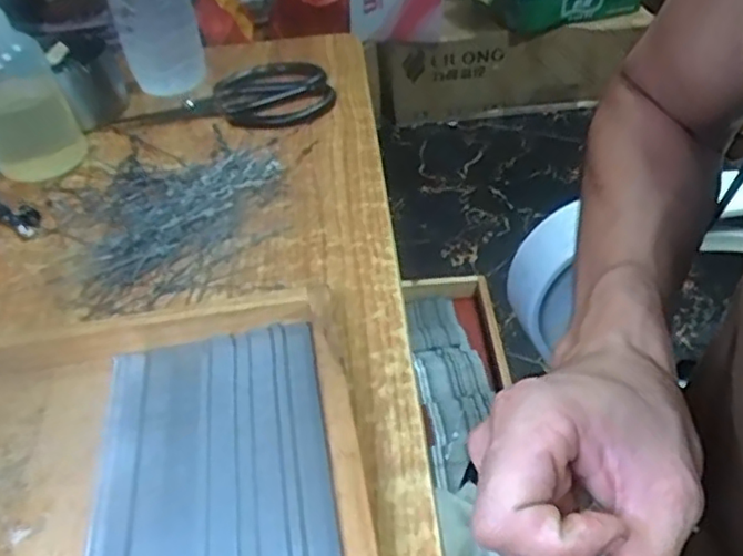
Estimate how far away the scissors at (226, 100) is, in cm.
57.5
